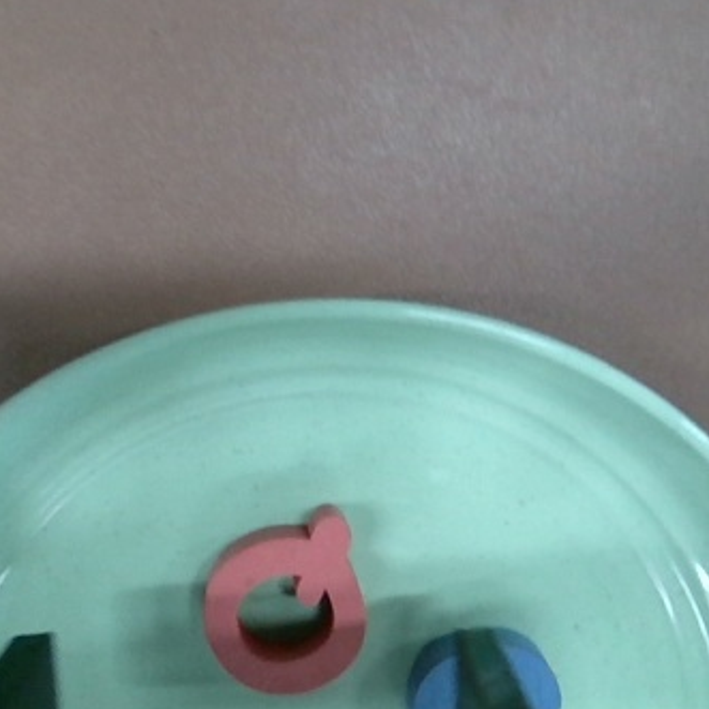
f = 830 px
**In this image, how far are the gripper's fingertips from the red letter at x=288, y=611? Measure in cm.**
About 1.2 centimetres

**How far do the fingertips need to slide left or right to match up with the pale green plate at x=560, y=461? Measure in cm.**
6.0 centimetres right

